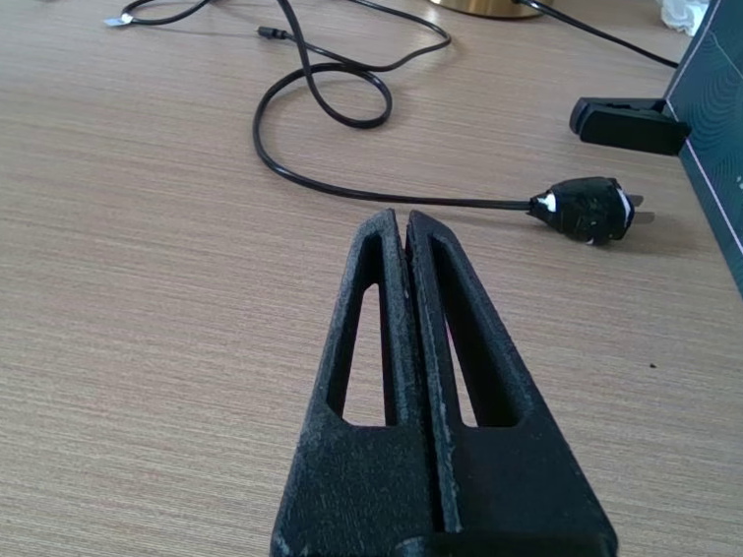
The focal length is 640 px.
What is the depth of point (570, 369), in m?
0.252
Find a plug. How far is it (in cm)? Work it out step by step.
Position in the image: (585, 208)
Edge pixels: (527, 211), (636, 211)
Size in pixels = 636 - 527 = 109 px
Actual size ≈ 5.1 cm
Depth = focal length · actual size / size in pixels = 640 · 5.1 / 109 = 29.9 cm
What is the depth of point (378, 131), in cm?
37.0
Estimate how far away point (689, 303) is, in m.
0.290
